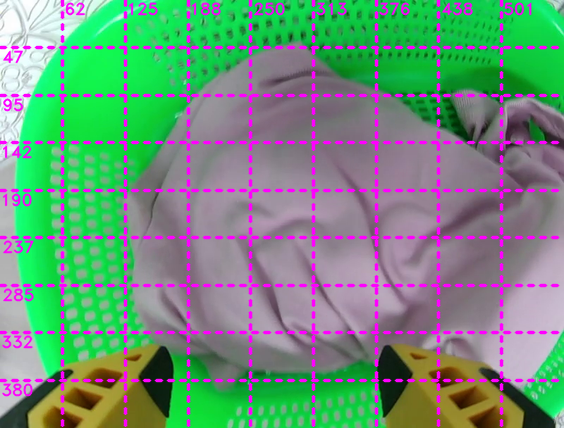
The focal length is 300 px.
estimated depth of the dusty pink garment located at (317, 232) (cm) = 16
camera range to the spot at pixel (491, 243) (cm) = 12
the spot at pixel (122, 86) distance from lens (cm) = 14
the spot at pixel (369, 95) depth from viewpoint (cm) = 16
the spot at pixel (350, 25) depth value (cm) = 14
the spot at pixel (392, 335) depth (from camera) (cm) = 14
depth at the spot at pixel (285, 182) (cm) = 17
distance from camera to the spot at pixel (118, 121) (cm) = 15
